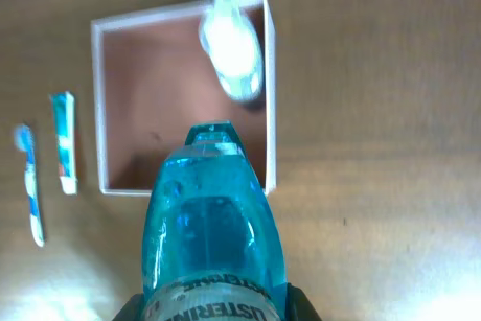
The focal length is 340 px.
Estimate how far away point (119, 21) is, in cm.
37.4
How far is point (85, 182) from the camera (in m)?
0.510
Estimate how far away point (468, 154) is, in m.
0.357
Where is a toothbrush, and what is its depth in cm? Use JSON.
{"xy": [24, 140], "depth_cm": 52.4}
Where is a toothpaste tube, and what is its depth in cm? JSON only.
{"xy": [62, 99], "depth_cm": 49.9}
